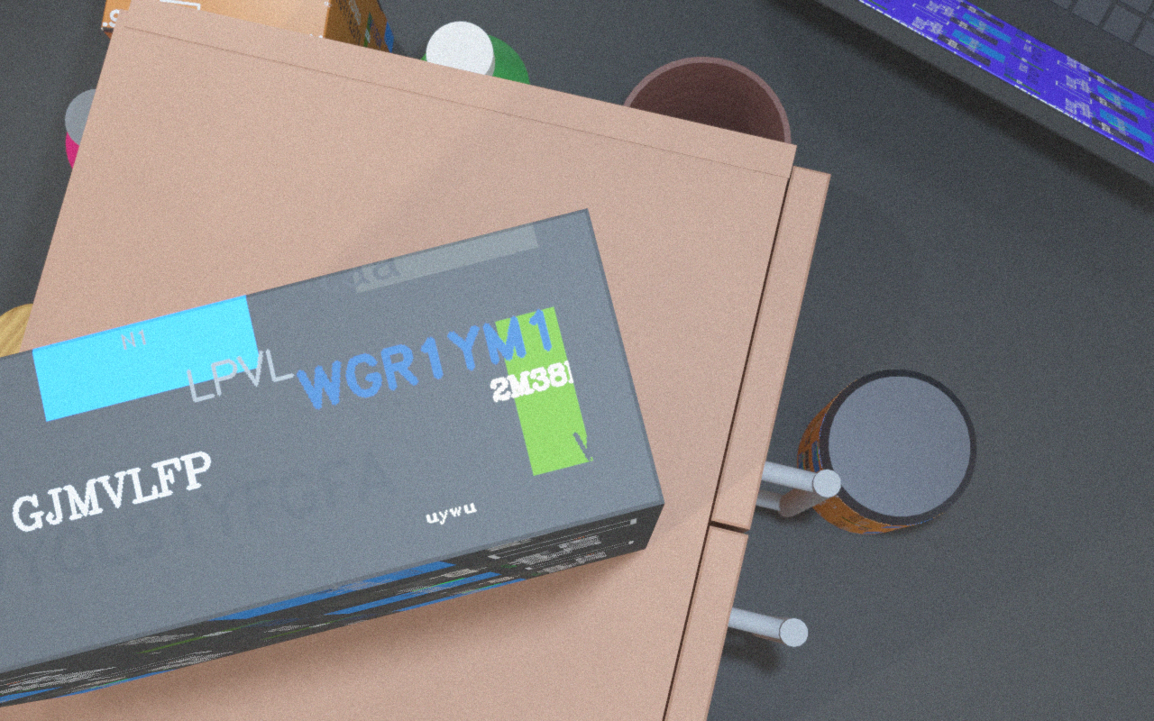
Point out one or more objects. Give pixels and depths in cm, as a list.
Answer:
- can [891, 451]: 76.8 cm

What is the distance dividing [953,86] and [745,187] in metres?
0.354

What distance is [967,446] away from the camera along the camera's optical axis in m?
0.767

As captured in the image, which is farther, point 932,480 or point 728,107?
point 728,107

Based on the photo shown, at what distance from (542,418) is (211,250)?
1.063 ft

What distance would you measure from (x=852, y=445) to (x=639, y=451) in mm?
481

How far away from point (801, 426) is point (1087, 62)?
253 millimetres

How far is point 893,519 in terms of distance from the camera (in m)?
0.765

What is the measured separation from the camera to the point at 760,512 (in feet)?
2.871

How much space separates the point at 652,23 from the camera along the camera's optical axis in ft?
3.005

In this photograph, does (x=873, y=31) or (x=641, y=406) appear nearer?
(x=641, y=406)

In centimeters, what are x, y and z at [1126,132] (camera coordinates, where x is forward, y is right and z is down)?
(74.0, 24.8, -10.3)

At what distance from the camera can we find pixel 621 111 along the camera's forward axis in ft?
1.973

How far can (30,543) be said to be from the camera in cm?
30.4

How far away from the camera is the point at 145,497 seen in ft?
1.001

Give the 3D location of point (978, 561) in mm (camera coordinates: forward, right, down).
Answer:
(868, 213, 107)

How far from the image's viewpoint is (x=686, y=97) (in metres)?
0.845

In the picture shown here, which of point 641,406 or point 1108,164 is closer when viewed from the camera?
point 641,406
